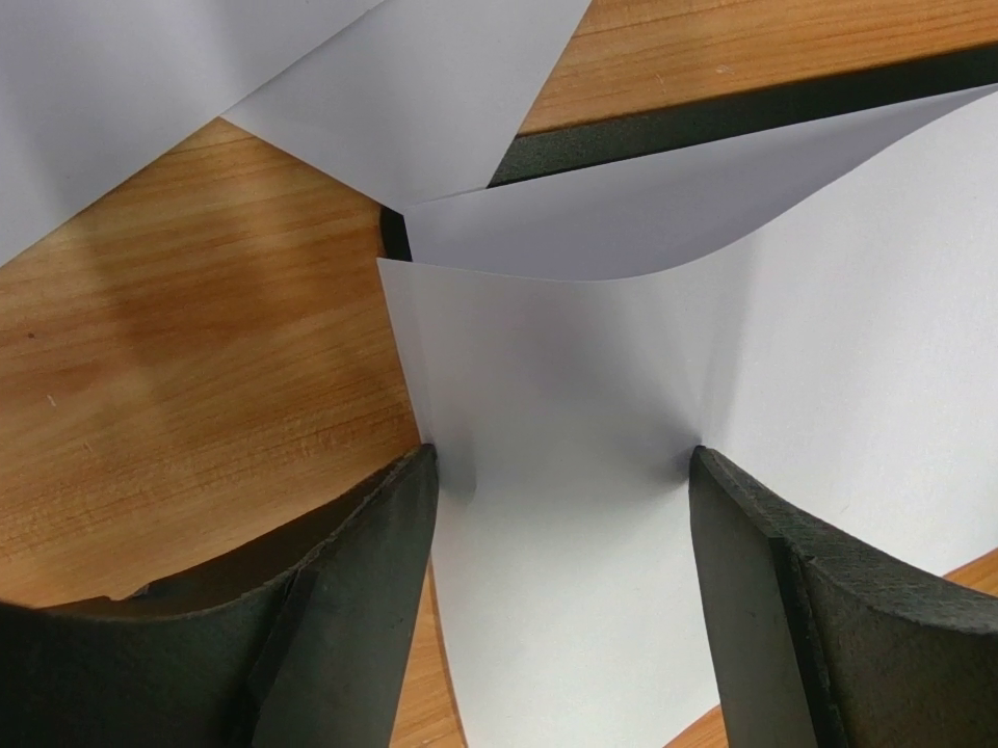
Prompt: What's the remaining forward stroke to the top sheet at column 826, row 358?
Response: 4.9 centimetres

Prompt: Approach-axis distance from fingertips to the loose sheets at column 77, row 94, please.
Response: 1.2 centimetres

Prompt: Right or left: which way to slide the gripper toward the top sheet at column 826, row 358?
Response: right

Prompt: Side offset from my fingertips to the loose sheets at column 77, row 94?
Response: left by 7.0 centimetres

